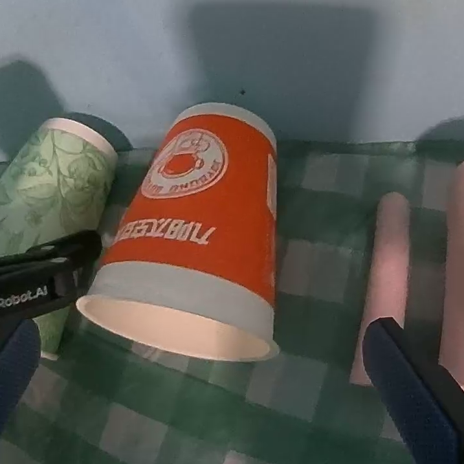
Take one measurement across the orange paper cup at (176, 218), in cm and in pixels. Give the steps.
Physical size: about 12.0 cm
Endpoints: (176, 120), (177, 353)
Size in pixels = sqrt((177 - 176)^2 + (353 - 120)^2) = 233 px
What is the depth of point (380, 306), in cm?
16.3
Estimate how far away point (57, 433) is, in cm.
20.4
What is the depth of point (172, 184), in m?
0.17
